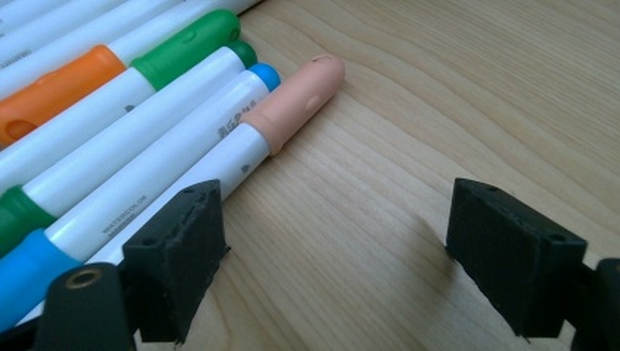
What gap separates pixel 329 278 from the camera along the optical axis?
10.1cm

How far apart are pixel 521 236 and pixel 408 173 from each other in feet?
0.186

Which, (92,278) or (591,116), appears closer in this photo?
(92,278)

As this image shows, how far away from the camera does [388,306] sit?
0.320 ft

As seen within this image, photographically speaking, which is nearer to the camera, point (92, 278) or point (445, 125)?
point (92, 278)

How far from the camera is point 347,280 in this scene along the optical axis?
0.101 m

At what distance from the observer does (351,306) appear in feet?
0.319

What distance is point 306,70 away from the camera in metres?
0.124

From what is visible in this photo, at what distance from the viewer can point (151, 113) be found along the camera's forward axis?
0.105 meters

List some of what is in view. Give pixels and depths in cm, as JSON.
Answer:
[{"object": "peach marker", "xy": [288, 107], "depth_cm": 11.6}]

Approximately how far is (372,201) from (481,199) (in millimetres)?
42

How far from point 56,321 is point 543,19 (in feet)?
0.715

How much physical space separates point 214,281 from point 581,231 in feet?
0.414

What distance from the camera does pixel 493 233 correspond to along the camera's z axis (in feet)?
0.235

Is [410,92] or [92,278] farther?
[410,92]

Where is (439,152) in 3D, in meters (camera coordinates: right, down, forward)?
(0.050, -0.009, 0.123)

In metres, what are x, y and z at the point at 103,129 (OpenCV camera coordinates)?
(-0.067, -0.015, 0.102)

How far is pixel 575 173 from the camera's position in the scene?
0.121 meters
